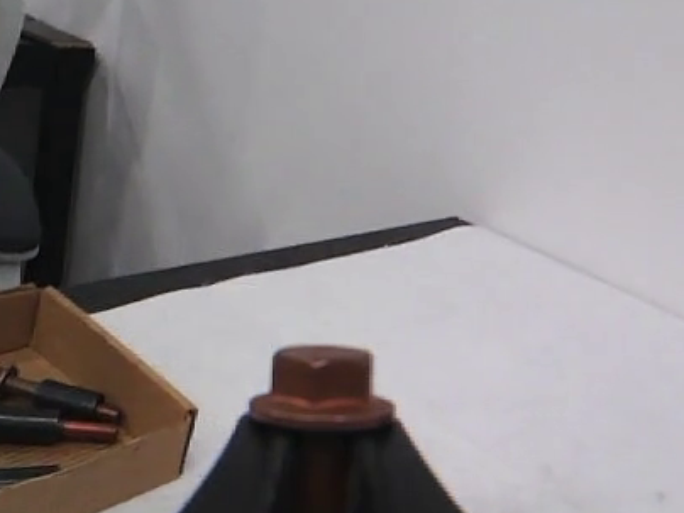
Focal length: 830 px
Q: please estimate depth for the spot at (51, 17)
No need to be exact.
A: It's 143 cm away.
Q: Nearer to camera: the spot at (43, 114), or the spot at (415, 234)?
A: Going with the spot at (415, 234).
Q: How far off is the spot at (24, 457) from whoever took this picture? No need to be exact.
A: The camera is 43 cm from the spot at (24, 457).
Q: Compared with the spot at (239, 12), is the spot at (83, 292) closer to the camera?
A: yes
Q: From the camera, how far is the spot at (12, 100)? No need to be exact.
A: Roughly 138 cm from the viewpoint.
